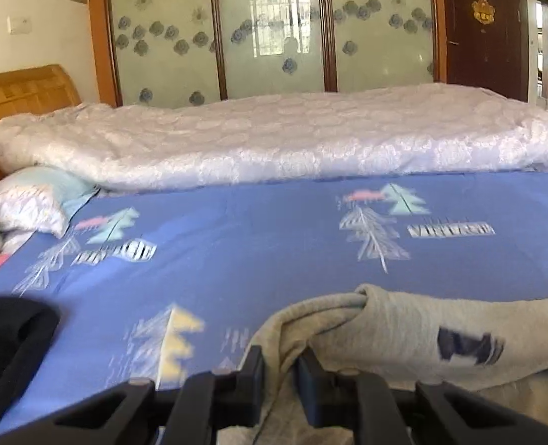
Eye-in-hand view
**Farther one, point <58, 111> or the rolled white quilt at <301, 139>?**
point <58, 111>

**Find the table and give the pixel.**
not in the image

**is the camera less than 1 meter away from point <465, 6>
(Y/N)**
N

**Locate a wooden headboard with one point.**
<20, 89>

